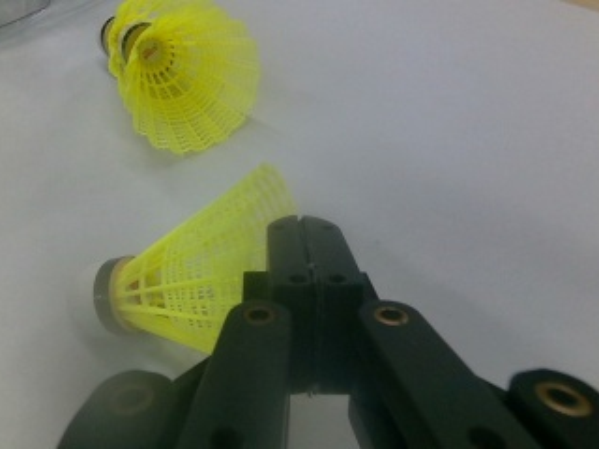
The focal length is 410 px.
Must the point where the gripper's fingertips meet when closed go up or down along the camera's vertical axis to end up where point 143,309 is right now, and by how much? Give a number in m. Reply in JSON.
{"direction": "down", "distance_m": 0.019}

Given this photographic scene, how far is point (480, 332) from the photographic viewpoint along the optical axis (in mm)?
149

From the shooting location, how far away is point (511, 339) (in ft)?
0.487

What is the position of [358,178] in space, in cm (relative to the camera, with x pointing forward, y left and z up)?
(18.9, -2.6, 2.1)

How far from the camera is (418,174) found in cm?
19.2

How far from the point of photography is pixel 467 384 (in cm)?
5.8

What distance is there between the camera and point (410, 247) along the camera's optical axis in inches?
6.64

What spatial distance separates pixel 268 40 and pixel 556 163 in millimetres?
173

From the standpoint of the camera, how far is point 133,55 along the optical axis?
188 mm

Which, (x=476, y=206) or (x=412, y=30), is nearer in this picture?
(x=476, y=206)

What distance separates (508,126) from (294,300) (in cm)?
17.7

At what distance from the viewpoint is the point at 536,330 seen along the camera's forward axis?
0.495ft

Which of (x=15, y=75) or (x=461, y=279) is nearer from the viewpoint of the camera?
(x=461, y=279)

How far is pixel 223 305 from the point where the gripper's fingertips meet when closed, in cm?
2.7

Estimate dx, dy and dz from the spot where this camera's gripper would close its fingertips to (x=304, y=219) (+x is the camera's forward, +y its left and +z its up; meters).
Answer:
(0.014, -0.003, 0.008)

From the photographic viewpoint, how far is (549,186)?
0.189 m

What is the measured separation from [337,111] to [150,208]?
4.28 inches

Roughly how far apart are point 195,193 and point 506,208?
0.444 ft

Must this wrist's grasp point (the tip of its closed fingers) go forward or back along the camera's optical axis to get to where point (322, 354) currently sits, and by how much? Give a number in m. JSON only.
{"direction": "back", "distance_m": 0.030}

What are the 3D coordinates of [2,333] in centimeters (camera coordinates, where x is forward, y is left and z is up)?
(14.1, 11.0, -4.1)

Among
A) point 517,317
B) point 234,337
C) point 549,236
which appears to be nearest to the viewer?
point 234,337

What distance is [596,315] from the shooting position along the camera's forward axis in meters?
0.155

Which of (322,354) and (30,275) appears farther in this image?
(30,275)

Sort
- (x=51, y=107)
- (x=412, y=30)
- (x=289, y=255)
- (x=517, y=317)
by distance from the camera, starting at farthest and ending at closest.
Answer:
(x=412, y=30), (x=51, y=107), (x=517, y=317), (x=289, y=255)

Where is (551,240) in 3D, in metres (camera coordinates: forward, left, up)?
(0.173, -0.101, -0.006)

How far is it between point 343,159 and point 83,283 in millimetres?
126

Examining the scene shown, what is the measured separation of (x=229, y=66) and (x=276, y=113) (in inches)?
1.32
